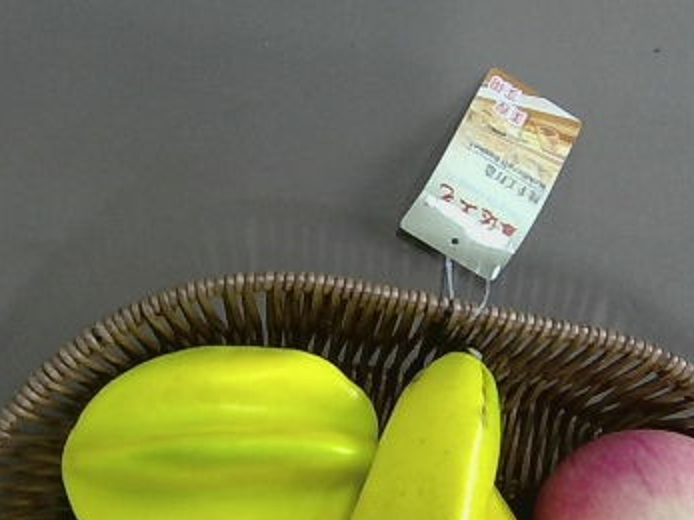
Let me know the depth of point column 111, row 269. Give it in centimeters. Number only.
34.1
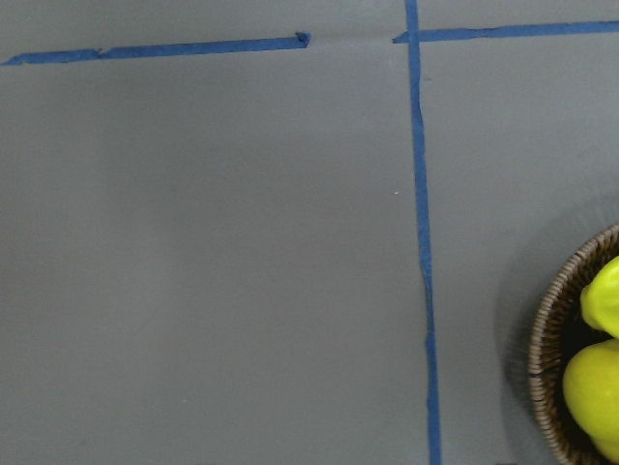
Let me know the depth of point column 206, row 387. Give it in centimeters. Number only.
36.5
